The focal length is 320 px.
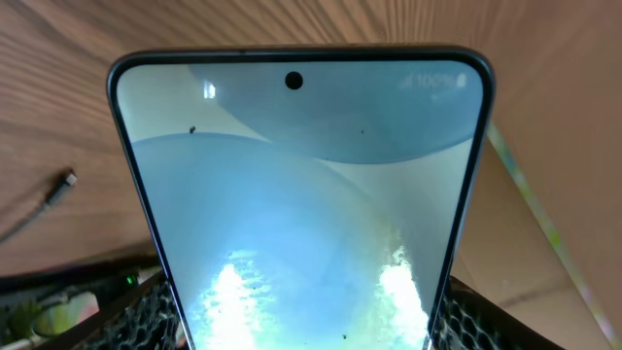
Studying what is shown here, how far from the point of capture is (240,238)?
7.9cm

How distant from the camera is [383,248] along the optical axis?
7.9cm

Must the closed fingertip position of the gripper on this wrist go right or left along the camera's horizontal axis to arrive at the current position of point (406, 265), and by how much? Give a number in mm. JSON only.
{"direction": "right", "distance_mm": 25}

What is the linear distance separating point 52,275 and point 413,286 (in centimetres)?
51.4

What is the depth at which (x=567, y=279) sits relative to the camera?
2.619 ft

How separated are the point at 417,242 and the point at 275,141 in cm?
4.2

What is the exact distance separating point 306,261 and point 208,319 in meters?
0.037

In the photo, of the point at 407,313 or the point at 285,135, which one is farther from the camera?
the point at 407,313

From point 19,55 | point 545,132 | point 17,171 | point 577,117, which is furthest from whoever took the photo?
point 545,132

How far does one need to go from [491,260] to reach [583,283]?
19.7 cm

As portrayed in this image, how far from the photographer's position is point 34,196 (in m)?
0.226

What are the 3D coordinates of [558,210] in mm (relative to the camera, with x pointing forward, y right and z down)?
(710, 559, 79)

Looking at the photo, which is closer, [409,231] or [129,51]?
[409,231]

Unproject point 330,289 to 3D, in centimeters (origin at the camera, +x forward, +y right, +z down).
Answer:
(8.6, 0.5, 3.1)

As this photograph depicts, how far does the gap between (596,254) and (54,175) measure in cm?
88.8

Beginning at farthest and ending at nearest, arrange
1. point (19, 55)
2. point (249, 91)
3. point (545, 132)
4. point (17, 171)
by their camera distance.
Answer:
1. point (545, 132)
2. point (17, 171)
3. point (19, 55)
4. point (249, 91)

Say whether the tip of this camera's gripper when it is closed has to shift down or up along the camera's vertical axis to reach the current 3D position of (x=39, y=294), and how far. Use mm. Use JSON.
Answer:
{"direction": "down", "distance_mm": 125}

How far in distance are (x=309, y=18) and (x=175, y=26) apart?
0.071 m

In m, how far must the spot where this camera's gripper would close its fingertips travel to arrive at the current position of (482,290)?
0.925

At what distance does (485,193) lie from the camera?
2.869 ft

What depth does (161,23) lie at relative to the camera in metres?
0.137

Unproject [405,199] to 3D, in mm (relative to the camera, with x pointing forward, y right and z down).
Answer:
(72, 21, 6)

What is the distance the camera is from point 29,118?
6.11 inches

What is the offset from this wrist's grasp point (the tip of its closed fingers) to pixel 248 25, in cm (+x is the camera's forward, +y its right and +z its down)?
(6.4, -3.1, -10.9)

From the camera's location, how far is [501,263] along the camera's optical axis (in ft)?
2.765

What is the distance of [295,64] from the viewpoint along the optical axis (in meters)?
0.060

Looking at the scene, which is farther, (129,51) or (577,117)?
(577,117)
